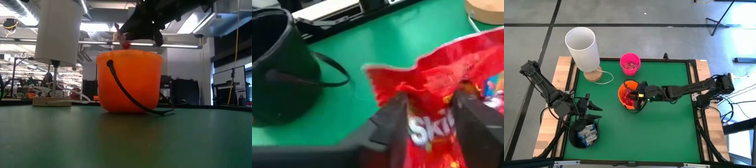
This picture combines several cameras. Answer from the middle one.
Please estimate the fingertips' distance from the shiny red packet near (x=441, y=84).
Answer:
Roughly 0.4 in.
